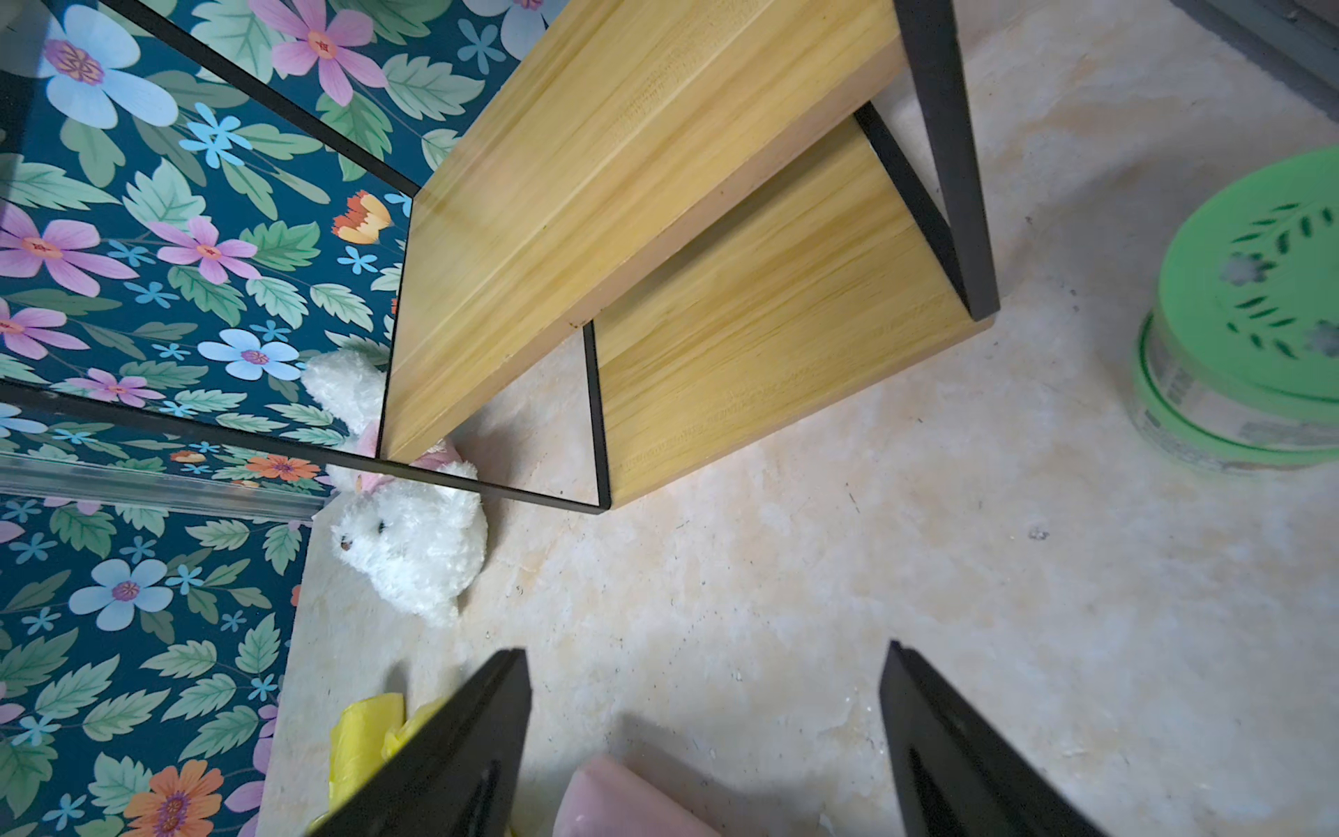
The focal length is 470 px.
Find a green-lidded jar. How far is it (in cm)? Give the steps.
Position in the image: (1243, 353)
Opposite edges: (1241, 180), (1241, 443)
Size in the image = 443 - 180 = 263 px
Physical size ≈ 7.3 cm
Distance = focal length · physical size / size in the image = 470 · 7.3 / 263 = 13.0 cm
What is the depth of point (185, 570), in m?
0.688
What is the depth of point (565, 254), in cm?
19.0
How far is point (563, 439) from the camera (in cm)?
44.9
